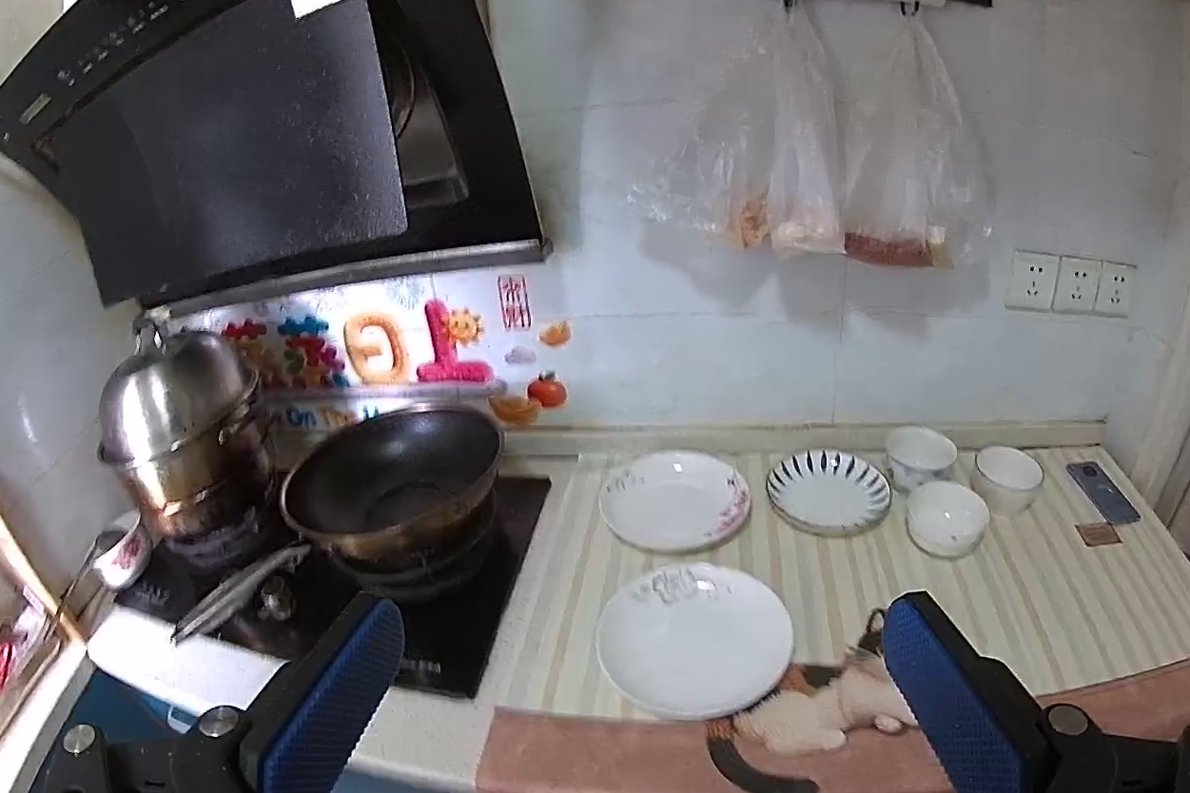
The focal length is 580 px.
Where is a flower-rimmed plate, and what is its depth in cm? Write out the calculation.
Pixel: (673, 501)
Endpoints: (599, 502), (751, 502)
Size in pixels = 751 − 599 = 152 px
Physical size ≈ 21.5 cm
Distance from the camera = focal length × physical size ÷ size in pixels = 580 × 21.5 ÷ 152 = 82.0 cm
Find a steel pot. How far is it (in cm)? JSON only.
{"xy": [182, 425], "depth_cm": 62.2}
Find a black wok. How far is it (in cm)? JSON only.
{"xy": [396, 477], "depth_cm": 77.5}
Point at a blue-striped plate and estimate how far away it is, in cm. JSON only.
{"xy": [829, 490], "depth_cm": 82.0}
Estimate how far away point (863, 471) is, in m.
0.84
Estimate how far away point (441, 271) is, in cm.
70.9
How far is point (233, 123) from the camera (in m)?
0.47
